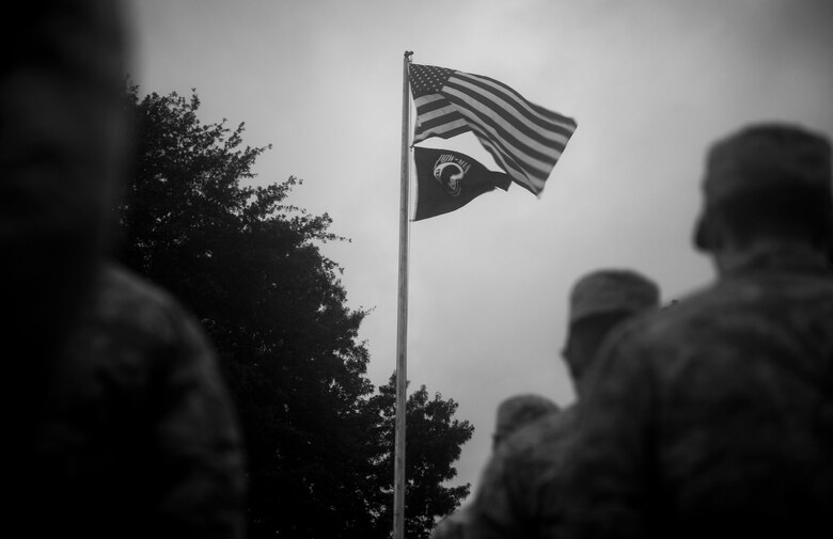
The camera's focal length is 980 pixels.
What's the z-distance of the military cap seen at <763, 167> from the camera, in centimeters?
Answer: 137
